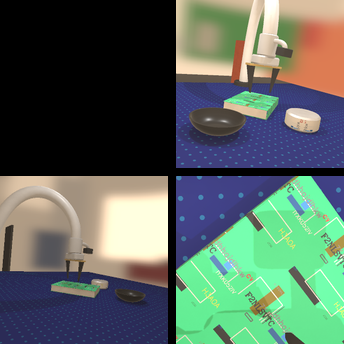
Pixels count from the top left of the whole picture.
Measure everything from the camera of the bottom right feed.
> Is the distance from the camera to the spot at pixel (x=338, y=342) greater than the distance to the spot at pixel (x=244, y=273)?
Yes.
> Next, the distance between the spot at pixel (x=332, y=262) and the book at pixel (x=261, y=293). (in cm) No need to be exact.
Straight line: 6 centimetres.
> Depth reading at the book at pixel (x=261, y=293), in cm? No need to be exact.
15 centimetres or so.
